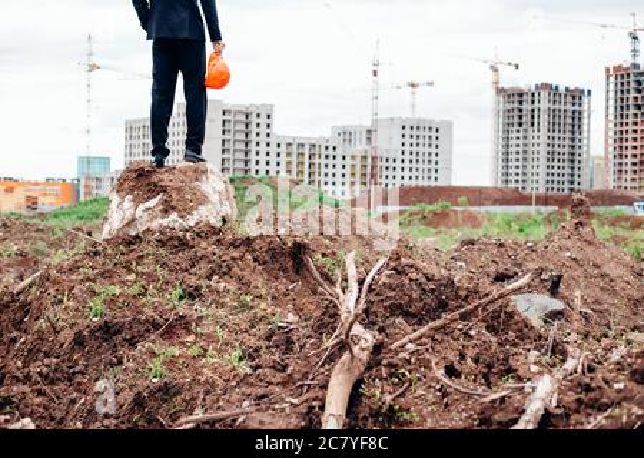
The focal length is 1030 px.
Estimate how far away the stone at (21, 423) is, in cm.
457.0
